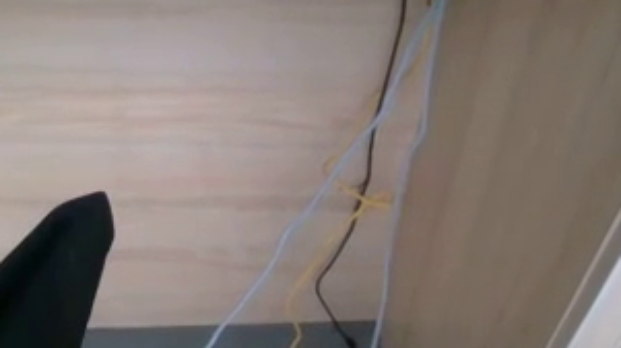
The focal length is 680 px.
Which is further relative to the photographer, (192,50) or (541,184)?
(192,50)

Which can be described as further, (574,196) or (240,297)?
(240,297)

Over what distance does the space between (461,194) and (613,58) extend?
1.055 ft

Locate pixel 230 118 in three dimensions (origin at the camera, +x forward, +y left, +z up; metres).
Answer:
(0.942, 0.108, 0.071)

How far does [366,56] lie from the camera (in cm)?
88.7

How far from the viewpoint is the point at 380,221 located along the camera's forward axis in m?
1.065

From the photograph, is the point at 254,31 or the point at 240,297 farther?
the point at 240,297

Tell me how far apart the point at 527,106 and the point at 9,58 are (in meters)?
0.622

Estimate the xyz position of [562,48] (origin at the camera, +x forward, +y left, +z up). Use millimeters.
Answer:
(537, -193, 95)

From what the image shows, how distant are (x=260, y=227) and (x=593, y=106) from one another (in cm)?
66.1

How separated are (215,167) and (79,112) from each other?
0.642 feet

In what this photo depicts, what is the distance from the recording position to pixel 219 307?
119.4cm

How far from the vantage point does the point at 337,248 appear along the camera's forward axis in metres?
1.105

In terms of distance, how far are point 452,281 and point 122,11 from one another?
500 mm

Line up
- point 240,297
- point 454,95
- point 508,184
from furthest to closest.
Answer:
point 240,297, point 454,95, point 508,184

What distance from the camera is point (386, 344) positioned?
3.753ft

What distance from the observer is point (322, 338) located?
1201 mm

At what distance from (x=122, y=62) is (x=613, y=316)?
0.645 metres

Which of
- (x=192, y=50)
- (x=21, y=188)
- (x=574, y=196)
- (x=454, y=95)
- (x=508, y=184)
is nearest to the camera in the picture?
(x=574, y=196)

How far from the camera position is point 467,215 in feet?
2.448

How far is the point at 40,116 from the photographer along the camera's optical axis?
0.923 metres

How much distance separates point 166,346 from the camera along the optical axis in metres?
1.186

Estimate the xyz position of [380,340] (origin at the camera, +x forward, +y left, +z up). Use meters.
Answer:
(1.182, -0.122, -0.294)
